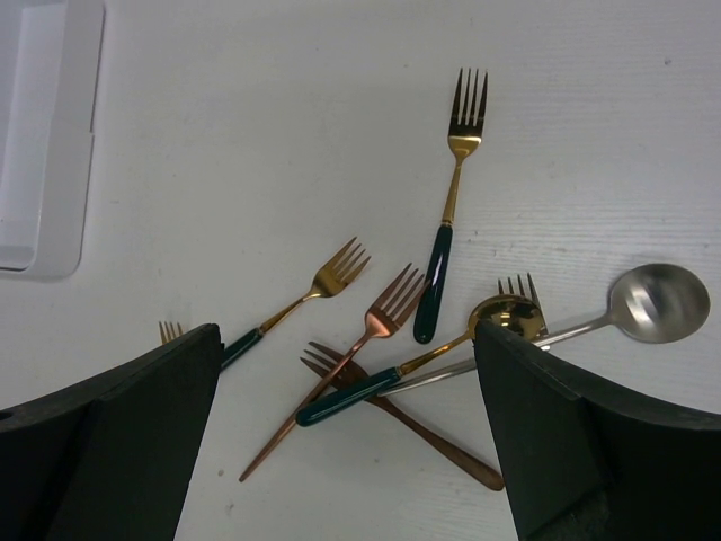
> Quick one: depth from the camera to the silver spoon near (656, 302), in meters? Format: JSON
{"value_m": 0.263}
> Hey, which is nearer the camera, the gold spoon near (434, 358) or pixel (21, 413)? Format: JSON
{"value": "pixel (21, 413)"}
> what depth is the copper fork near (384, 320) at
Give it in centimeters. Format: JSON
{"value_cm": 32.1}
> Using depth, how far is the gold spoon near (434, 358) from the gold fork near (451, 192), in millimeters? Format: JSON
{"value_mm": 118}
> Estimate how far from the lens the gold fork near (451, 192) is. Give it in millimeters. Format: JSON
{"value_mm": 317}
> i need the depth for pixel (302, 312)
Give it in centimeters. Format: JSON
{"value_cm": 34.2}
